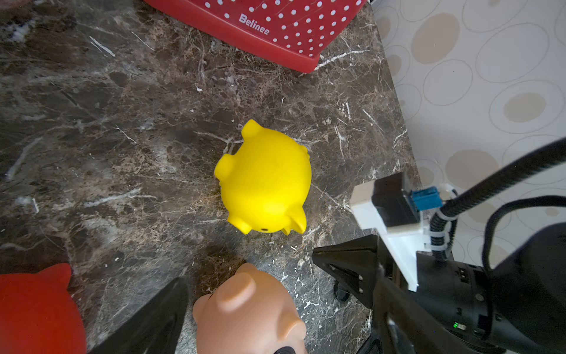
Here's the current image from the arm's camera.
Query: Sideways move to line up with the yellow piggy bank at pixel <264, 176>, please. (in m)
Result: 0.017 meters to the left
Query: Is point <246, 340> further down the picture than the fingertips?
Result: yes
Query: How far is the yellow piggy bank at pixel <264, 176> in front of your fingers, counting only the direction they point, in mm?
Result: 125 millimeters
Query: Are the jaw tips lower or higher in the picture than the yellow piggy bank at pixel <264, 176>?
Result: lower
